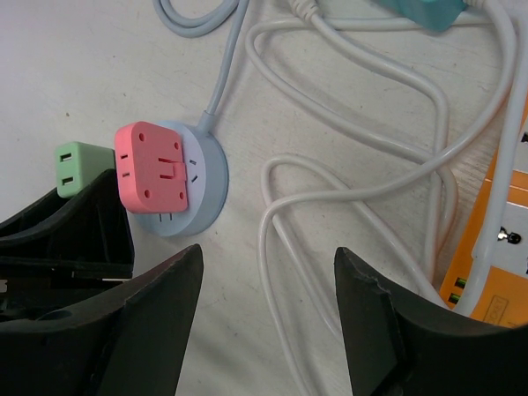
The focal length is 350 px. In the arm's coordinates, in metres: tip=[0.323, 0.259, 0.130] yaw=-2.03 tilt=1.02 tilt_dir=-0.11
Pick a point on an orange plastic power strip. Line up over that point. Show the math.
Orange plastic power strip: pixel (525, 278)
Where the gripper would land: (349, 246)
Offset right in the image ≈ 0.101 m
Offset up in the image ≈ -0.011 m
Image right, in the arm's axes = (cos(yaw), sin(yaw)) = (cos(-2.03), sin(-2.03)) = (-0.443, -0.896)
Image up, in the arm's axes = (-sin(yaw), cos(yaw)) = (0.896, -0.443)
Move = offset right × image right + offset up × image up = 0.101 × (-0.443, -0.896) + (-0.011) × (0.896, -0.443) = (-0.055, -0.086) m
New position = tip + move = (0.323, 0.259) + (-0.055, -0.086) = (0.268, 0.173) m
Distance to move = √((-0.055)² + (-0.086)²) = 0.102 m
Lined up to begin with (within 0.02 m)? 0.102 ≥ 0.02, so no
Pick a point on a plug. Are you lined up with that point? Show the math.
Plug: pixel (152, 168)
Where the gripper would land: (349, 246)
Offset right in the image ≈ -0.118 m
Offset up in the image ≈ 0.054 m
Image right, in the arm's axes = (cos(yaw), sin(yaw)) = (cos(-2.03), sin(-2.03)) = (-0.443, -0.896)
Image up, in the arm's axes = (-sin(yaw), cos(yaw)) = (0.896, -0.443)
Move = offset right × image right + offset up × image up = -0.118 × (-0.443, -0.896) + 0.054 × (0.896, -0.443) = (0.101, 0.082) m
New position = tip + move = (0.323, 0.259) + (0.101, 0.082) = (0.424, 0.341) m
Distance to move = √(0.101² + 0.082²) = 0.130 m
Lined up (within 0.02 m)? 0.130 ≥ 0.02, so no
